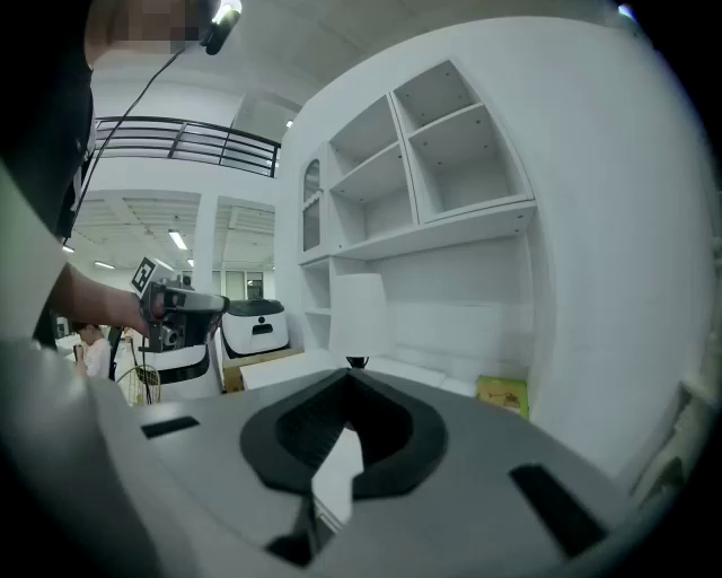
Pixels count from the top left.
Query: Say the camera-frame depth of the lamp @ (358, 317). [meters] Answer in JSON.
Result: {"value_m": 0.348}
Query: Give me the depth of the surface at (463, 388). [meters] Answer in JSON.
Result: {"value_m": 0.463}
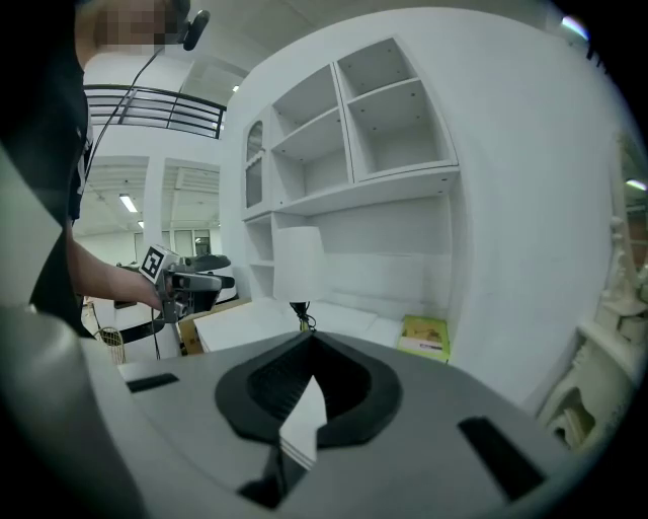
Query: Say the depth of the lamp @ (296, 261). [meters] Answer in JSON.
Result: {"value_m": 0.344}
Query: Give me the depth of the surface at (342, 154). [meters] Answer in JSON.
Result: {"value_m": 0.675}
